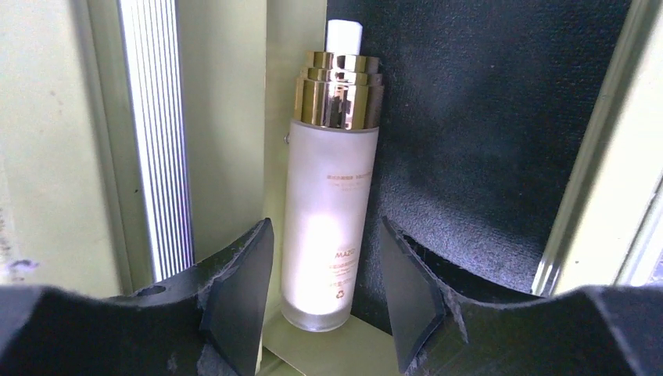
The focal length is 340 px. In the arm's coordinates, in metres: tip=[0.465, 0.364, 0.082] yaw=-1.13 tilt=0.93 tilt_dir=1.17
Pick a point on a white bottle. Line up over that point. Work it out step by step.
White bottle: pixel (332, 140)
Where the gripper would land: (341, 221)
Gap right in the picture: about 0.000 m
Gap up in the picture: about 0.038 m
Picture right, in the arm's axes = (cos(yaw), sin(yaw)) = (cos(-1.13), sin(-1.13)) = (0.427, -0.904)
Picture up, in the arm's axes = (-sin(yaw), cos(yaw)) = (0.904, 0.427)
Move = gap right * picture right + gap up * picture up = 0.000 * (0.427, -0.904) + 0.038 * (0.904, 0.427) = (0.034, 0.016) m
New position = tip + move = (0.465, 0.364) + (0.034, 0.016) = (0.499, 0.380) m
Distance to move = sqrt(0.034^2 + 0.016^2) = 0.038 m
Lined up before the move (within 0.02 m)? 0.038 >= 0.02, so no
